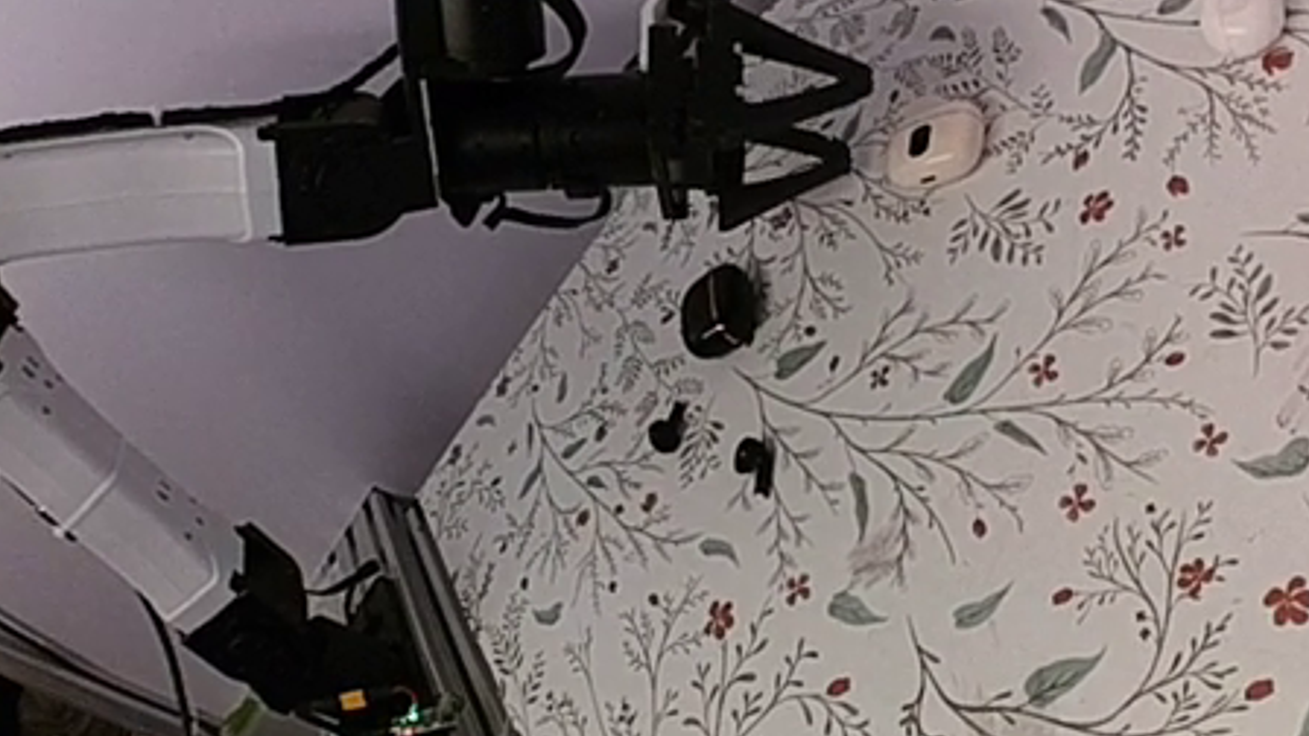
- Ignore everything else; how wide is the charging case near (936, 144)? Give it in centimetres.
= 4.8
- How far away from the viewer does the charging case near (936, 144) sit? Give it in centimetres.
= 47.7
